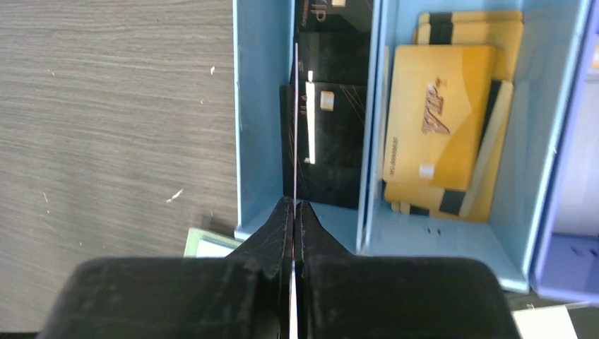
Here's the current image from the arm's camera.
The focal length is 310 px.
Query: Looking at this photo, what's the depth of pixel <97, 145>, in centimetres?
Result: 30.3 cm.
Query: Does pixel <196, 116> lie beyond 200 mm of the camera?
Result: Yes.
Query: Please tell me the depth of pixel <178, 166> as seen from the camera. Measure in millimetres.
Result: 277 mm.
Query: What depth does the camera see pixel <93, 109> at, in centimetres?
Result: 29.2 cm.
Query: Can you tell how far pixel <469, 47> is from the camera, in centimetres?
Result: 17.1 cm.
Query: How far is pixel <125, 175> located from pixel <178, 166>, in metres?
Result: 0.067 m.
